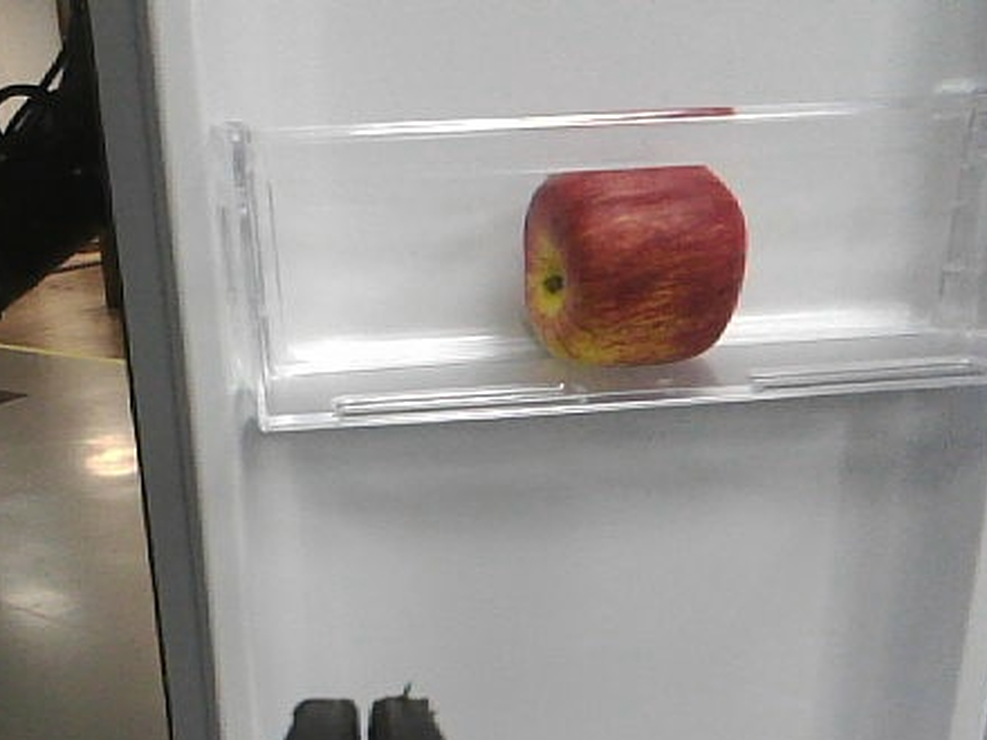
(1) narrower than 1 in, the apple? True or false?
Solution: false
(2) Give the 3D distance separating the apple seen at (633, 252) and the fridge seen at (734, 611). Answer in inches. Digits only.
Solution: 7.7
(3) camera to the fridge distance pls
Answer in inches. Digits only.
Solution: 19.4
